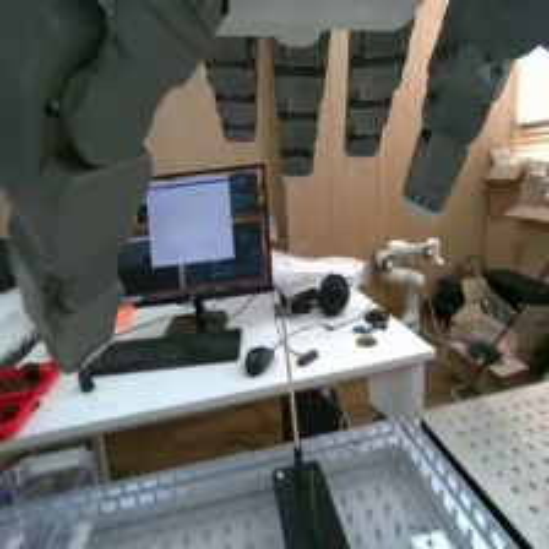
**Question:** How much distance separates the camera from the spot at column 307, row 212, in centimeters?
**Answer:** The distance from the camera to the spot at column 307, row 212 is 273.9 cm.

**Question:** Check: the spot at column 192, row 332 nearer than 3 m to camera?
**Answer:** Yes

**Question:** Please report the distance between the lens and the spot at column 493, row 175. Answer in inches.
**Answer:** The depth of the spot at column 493, row 175 is 116.4 in.

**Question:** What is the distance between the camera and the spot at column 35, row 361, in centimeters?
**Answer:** Looking through the camera, the spot at column 35, row 361 is about 103.2 cm away.

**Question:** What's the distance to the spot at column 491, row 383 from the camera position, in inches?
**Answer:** The range from the camera to the spot at column 491, row 383 is 80.0 in.

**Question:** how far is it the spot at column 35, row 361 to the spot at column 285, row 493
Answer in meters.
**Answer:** The spot at column 35, row 361 and the spot at column 285, row 493 are 0.966 m apart.

